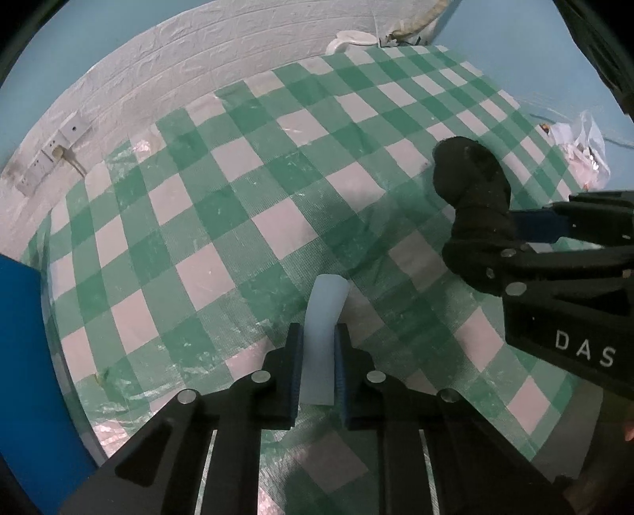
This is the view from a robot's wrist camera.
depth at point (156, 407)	0.107 meters
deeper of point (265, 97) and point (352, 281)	point (265, 97)
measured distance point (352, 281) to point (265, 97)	0.177 meters
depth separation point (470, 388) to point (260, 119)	0.056 meters
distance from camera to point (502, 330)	0.131 meters
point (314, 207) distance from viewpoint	0.160 meters
